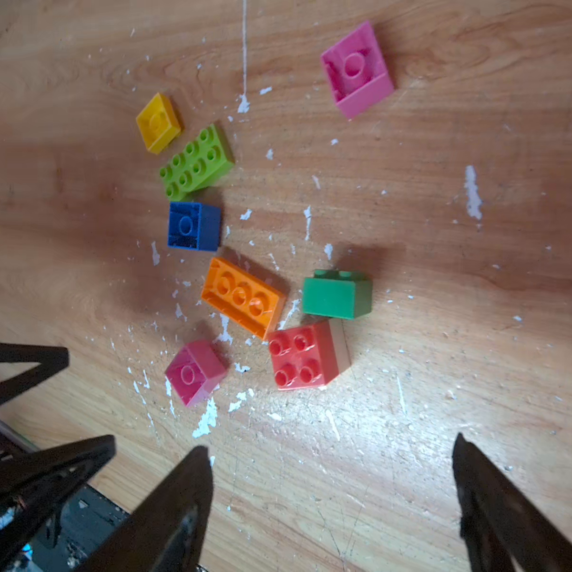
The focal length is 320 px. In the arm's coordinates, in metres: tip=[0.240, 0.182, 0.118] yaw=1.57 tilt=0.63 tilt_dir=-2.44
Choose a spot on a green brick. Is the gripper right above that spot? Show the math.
Green brick: pixel (335, 297)
Spot straight below the gripper: (410, 371)
Error right in the picture ≈ -0.035 m
Error up in the picture ≈ 0.042 m
Picture right, in the arm's axes = (cos(yaw), sin(yaw)) = (cos(1.57), sin(1.57)) = (0.001, 1.000)
Picture up, in the arm's axes = (-sin(yaw), cos(yaw)) = (-1.000, 0.001)
Move = error right × picture right + error up × picture up = -0.035 × (0.001, 1.000) + 0.042 × (-1.000, 0.001) = (-0.042, -0.035) m
Goal = tip + move = (0.240, 0.182) + (-0.042, -0.035) = (0.198, 0.147) m
Length of the move = √((-0.042)² + (-0.035)²) = 0.055 m
Lined up (within 0.02 m)? 0.055 ≥ 0.02, so no
